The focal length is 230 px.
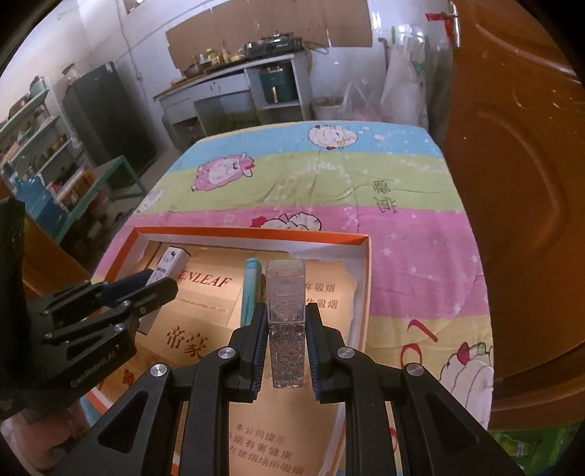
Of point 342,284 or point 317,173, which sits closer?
point 342,284

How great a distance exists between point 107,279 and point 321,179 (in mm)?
316

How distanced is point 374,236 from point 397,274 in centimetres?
4.8

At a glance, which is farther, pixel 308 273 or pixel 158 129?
pixel 158 129

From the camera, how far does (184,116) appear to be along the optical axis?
58.09 inches

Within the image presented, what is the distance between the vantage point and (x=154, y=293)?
14.0 centimetres

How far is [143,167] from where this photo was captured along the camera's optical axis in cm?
214.9

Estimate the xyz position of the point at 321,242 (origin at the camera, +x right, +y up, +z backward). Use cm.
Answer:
(2.9, 0.7, -19.8)

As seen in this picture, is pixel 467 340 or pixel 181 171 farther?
pixel 181 171

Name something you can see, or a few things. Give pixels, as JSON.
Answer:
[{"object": "clear cap", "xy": [286, 294]}]

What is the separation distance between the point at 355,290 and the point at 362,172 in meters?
0.180

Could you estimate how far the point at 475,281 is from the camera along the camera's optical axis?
16.3 cm

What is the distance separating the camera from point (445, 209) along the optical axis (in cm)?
22.0

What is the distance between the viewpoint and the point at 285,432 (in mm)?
127

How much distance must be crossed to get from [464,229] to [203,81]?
1744mm

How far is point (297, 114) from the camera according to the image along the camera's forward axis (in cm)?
139.9

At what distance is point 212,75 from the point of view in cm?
113.4

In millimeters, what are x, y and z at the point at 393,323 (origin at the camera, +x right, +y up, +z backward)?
(86, -59, -164)
